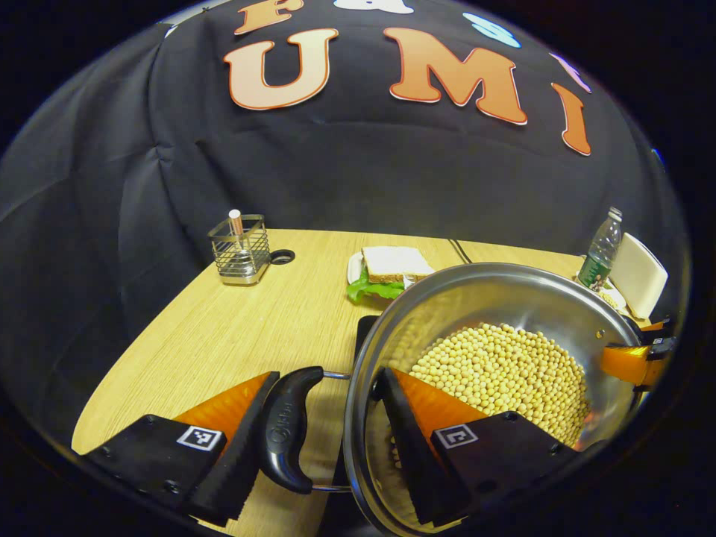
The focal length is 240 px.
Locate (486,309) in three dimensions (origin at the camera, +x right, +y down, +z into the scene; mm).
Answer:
(125, 43, 200)

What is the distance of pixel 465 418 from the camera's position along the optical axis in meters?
0.076

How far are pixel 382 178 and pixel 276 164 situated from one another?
265 mm

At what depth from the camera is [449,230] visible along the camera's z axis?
577mm

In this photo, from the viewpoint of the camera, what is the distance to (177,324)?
0.247 metres

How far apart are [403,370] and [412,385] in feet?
0.169

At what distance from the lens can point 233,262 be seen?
334 mm

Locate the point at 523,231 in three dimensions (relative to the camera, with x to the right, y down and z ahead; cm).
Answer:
(47.3, -11.7, 54.1)

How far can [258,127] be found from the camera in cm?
44.4

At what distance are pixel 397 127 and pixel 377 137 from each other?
2.14 inches

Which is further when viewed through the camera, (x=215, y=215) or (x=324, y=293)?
(x=215, y=215)

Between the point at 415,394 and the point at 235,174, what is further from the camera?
the point at 235,174

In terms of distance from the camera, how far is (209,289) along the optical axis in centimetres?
32.7

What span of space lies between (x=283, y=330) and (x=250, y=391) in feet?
0.578

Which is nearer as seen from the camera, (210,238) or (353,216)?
(210,238)

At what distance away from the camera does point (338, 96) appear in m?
0.392

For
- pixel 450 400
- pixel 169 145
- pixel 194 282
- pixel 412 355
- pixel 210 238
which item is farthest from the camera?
pixel 169 145

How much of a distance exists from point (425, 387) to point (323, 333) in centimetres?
18.5

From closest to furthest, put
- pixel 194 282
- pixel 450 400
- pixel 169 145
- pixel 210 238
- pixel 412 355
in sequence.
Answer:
pixel 450 400, pixel 412 355, pixel 210 238, pixel 194 282, pixel 169 145

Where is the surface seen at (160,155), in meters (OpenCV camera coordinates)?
(-0.524, -0.364, 0.402)

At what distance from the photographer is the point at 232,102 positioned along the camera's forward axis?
391 mm

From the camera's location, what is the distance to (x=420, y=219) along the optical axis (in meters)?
0.570

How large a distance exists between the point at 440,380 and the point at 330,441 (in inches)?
4.41
